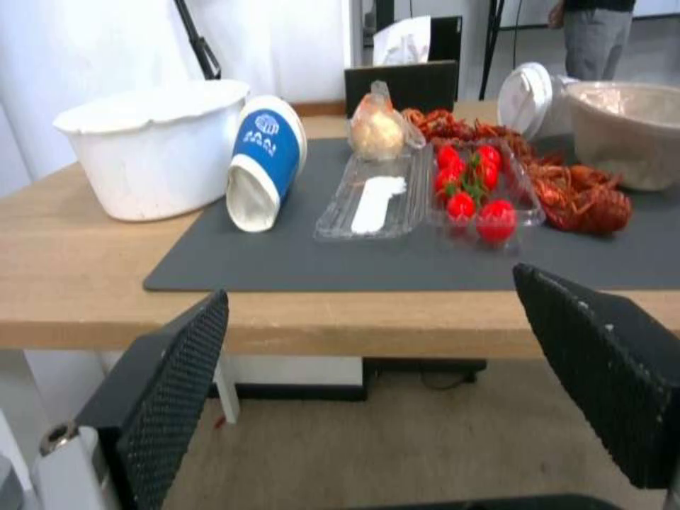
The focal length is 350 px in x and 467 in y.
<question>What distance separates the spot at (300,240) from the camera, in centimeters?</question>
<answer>35.9 cm</answer>
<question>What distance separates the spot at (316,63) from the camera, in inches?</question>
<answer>30.7 in</answer>
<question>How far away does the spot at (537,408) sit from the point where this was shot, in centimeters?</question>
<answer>109.1 cm</answer>
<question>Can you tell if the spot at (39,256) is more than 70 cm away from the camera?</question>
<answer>no</answer>
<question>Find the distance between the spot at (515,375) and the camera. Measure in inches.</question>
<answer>46.7 in</answer>
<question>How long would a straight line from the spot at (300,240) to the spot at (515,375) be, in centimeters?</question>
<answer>109.7 cm</answer>
